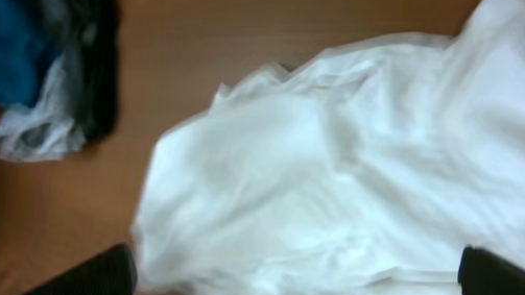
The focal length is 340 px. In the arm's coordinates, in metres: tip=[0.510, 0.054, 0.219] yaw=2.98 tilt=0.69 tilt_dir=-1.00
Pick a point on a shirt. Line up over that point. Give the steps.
Shirt: pixel (392, 160)
Where the gripper would land: (429, 194)
Gap right in the picture ≈ -0.031 m
Gap up in the picture ≈ 0.028 m
Picture right, in the arm's axes = (cos(yaw), sin(yaw)) = (cos(2.98), sin(2.98)) = (-0.987, 0.161)
Picture up, in the arm's axes = (-sin(yaw), cos(yaw)) = (-0.161, -0.987)
Move = gap right × picture right + gap up × picture up = -0.031 × (-0.987, 0.161) + 0.028 × (-0.161, -0.987) = (0.026, -0.033) m
Target = tip + move = (0.510, 0.054) + (0.026, -0.033) = (0.536, 0.021) m
Distance to move = √(0.026² + (-0.033)²) = 0.042 m
Already lined up (within 0.02 m)? 0.042 ≥ 0.02, so no
